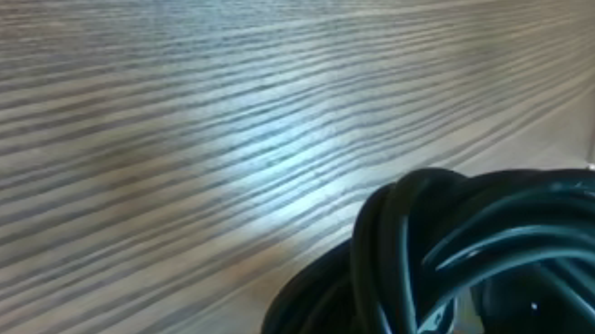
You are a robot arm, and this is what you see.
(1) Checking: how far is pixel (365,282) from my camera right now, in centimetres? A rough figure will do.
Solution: Around 9 cm
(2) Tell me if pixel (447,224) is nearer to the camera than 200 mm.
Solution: Yes
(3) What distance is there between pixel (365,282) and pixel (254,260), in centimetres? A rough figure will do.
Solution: Around 25 cm
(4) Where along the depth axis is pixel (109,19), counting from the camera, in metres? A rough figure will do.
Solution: Around 0.22 m
